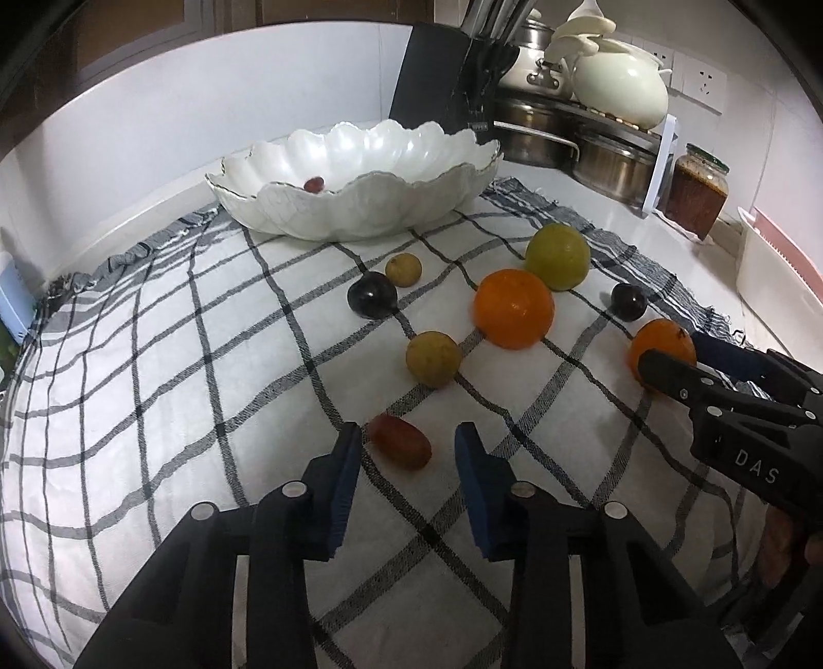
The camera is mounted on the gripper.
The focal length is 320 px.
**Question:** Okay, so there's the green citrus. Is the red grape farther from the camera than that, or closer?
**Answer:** closer

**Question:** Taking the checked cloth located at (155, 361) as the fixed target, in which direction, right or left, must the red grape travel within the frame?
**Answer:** left

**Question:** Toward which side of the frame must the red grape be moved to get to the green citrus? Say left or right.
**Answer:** right

